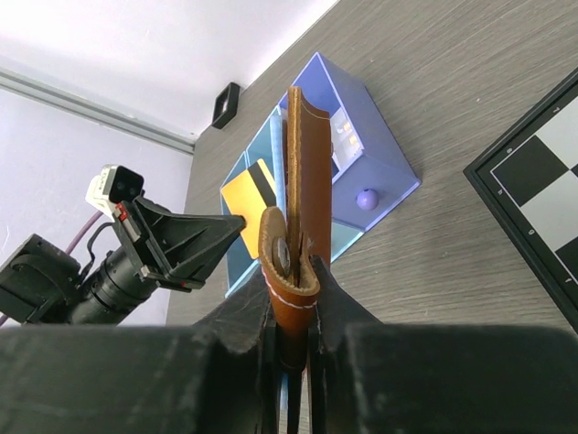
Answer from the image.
How do the spot at pixel 130,90 and the spot at pixel 456,73 compare, which is closer to the camera?
[1] the spot at pixel 130,90 [2] the spot at pixel 456,73

2

Estimate how far from the lens the spot at pixel 327,91 is.
[1] 0.961 meters [2] 0.438 meters [3] 0.649 meters

2

Tell me the distance from the viewpoint to the spot at pixel 163,292.
[1] 1.782 meters [2] 0.857 meters [3] 3.703 meters

2

Let me know the depth of the spot at pixel 425,206.
[1] 1.779 meters [2] 0.583 meters [3] 1.018 meters [4] 0.334 meters

4

What is the distance between the camera and the spot at pixel 91,139?
[1] 0.861 meters [2] 0.497 meters

1

